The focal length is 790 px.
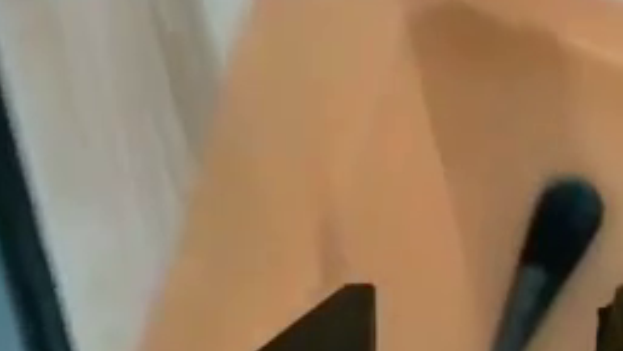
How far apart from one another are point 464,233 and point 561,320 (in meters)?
0.035

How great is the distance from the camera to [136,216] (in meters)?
0.261

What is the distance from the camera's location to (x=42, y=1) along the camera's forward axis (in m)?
0.269

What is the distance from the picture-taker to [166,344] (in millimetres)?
260

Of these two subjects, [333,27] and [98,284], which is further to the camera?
[98,284]

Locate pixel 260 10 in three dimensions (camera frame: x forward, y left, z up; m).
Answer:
(0.236, 0.014, 0.048)

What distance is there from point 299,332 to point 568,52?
139 mm

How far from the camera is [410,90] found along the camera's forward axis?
21.8 centimetres

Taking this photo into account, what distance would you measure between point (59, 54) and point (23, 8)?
0.068 ft

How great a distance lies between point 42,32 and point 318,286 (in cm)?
12.5

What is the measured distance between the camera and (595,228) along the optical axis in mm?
198

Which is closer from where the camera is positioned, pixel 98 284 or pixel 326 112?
pixel 326 112

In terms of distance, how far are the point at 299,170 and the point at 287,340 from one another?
149mm

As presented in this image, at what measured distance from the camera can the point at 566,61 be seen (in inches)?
7.82

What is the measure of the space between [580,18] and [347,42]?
2.56 inches

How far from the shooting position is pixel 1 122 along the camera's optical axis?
0.281 meters

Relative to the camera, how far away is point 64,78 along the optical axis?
0.879 feet

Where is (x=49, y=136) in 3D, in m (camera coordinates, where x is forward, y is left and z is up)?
(0.273, 0.085, 0.013)

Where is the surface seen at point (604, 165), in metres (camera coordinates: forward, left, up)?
(0.197, -0.076, 0.003)

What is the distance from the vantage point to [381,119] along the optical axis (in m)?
0.222

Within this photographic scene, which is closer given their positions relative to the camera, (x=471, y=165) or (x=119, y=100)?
(x=471, y=165)
